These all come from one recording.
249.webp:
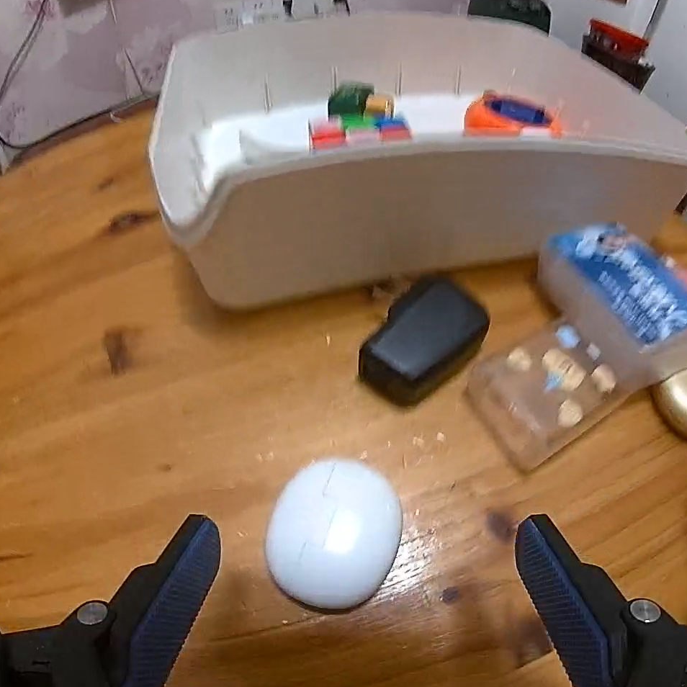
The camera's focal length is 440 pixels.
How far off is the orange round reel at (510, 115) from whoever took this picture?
0.255 meters.
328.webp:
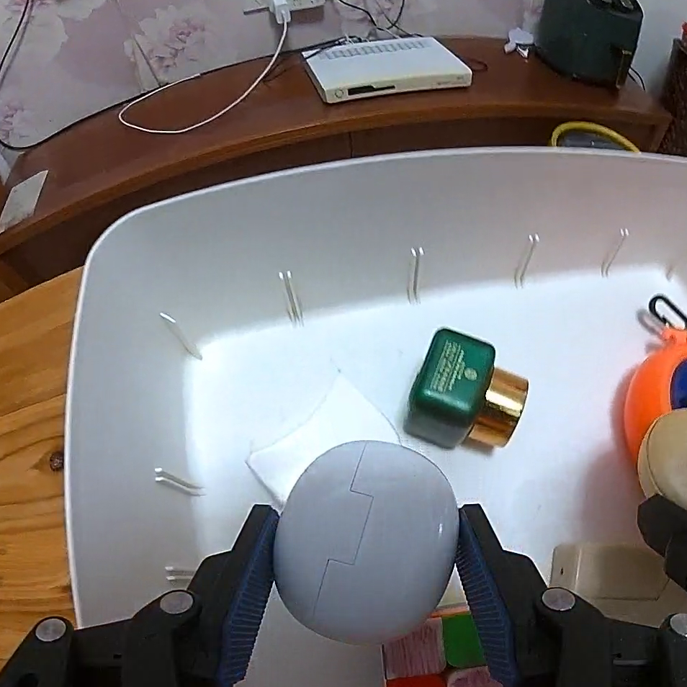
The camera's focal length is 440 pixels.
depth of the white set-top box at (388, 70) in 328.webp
0.709 meters.
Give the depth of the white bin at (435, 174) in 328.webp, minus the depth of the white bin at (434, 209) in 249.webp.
-0.028 meters.
